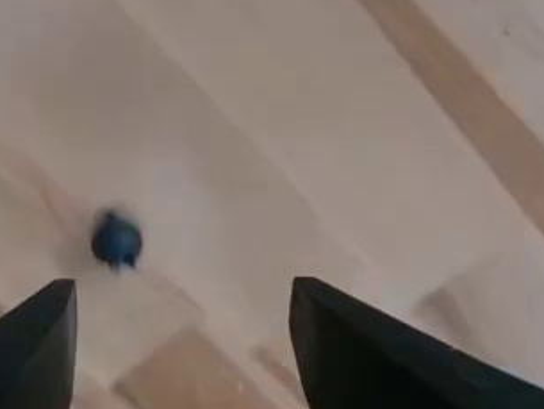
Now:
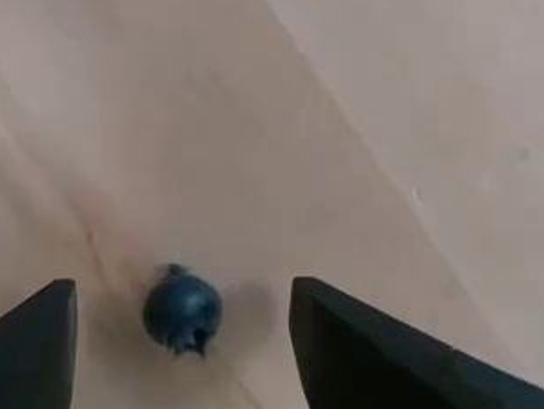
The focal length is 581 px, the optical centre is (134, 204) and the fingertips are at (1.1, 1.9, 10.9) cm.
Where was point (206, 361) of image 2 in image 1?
[136, 269]
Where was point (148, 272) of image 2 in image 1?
[92, 219]
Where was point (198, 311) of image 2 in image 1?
[127, 241]
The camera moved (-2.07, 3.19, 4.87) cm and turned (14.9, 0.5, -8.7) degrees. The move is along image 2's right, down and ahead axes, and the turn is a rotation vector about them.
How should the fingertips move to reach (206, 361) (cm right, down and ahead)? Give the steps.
Same point in image 1: (136, 269)
Lens distortion: small
Corrected for the turn = (136, 269) rotated by (-14.9, -0.5, 8.7) degrees = (108, 429)
Shift in x = 108 - 206 = -98 px
Pixels from centre = 108 - 134 = -26 px
Depth = (focal length * move right - pixels from centre * move ahead) / shift = (581 * (-2.07) - (-26) * 4.87) / (-98) = (-1202.67 - (-126.62)) / (-98) = -1076.05 / (-98) = 11.0 cm
Right of the camera = (x - centre x) * depth / focal length = (206 - 134) * 11.0 / 581 = 1.4 cm
Down from the camera = (y - centre y) * depth / focal length = (361 - 204) * 11.0 / 581 = 3.0 cm
Offset = (right, down, depth) - fingertips = (1.4, 3.0, 11.0) - (1.1, 1.9, 10.9) = (0.3, 1.1, 0.1) cm
Would the fingertips close on that exact spot? maybe
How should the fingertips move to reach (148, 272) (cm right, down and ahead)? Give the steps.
Same point in image 1: (92, 219)
Lens distortion: small
Corrected for the turn = (92, 219) rotated by (-14.9, -0.5, 8.7) degrees = (71, 367)
Shift in y = 367 - 272 = 95 px
Pixels from centre = 367 - 204 = 163 px
Depth = (focal length * move down - pixels from centre * move ahead) / shift = (581 * 3.19 - 163 * 4.87) / 95 = (1853.39 - 793.81) / 95 = 1059.58 / 95 = 11.2 cm
Right of the camera = (x - centre x) * depth / focal length = (148 - 134) * 11.2 / 581 = 0.3 cm
Down from the camera = (y - centre y) * depth / focal length = (272 - 204) * 11.2 / 581 = 1.3 cm
Offset = (right, down, depth) - fingertips = (0.3, 1.3, 11.2) - (1.1, 1.9, 10.9) = (-0.8, -0.6, 0.3) cm
Would the fingertips close on that exact spot? yes
